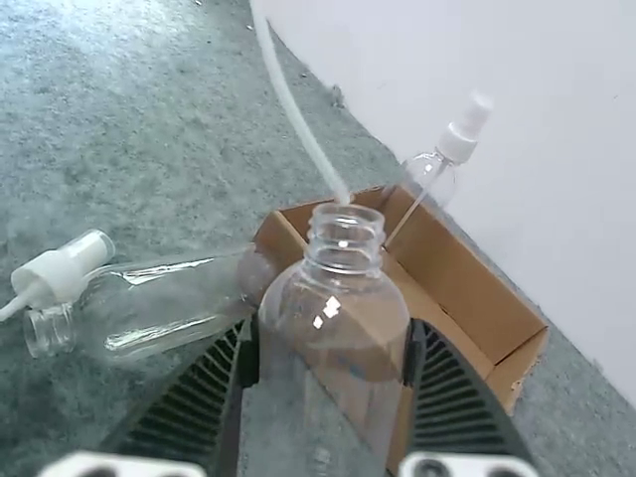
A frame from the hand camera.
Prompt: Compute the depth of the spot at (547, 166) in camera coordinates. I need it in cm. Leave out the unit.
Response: 40.3

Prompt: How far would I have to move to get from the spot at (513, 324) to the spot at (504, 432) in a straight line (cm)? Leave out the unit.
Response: 26.7

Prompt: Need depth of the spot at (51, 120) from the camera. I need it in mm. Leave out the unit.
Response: 275

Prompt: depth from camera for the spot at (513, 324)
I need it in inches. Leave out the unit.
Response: 12.9

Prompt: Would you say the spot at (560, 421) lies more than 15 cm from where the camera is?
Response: Yes.

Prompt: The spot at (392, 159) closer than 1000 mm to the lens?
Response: Yes.

